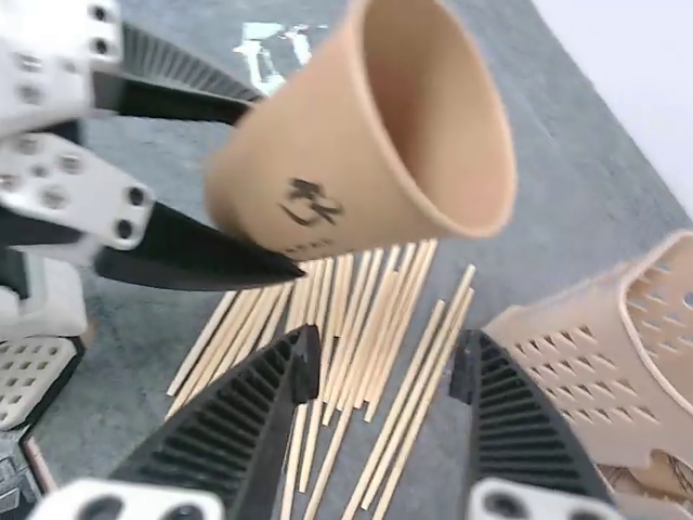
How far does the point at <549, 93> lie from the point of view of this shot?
Close to 479 millimeters.

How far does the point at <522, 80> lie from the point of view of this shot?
Close to 475 millimeters.

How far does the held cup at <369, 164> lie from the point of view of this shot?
Close to 104 millimeters.

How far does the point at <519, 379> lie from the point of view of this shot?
Close to 106 millimeters.

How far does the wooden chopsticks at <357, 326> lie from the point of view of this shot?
Close to 350 millimeters.

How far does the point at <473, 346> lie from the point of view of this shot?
Close to 119 millimeters.

